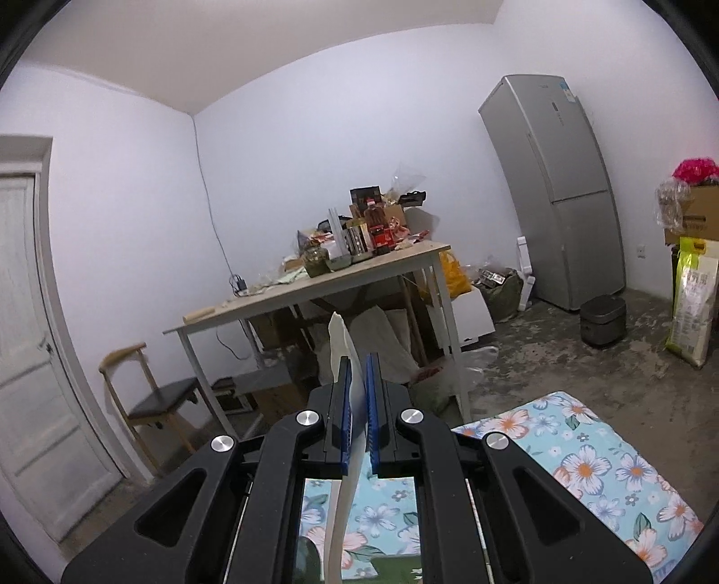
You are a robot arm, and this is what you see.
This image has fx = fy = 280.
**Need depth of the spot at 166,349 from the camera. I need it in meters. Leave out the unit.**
1.44

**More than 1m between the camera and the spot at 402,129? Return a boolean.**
true

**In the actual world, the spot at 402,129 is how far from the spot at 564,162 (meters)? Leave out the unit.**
1.26

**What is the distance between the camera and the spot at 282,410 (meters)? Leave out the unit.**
1.21

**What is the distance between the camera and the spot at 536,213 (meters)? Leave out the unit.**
1.57

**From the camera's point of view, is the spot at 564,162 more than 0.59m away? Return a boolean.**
true

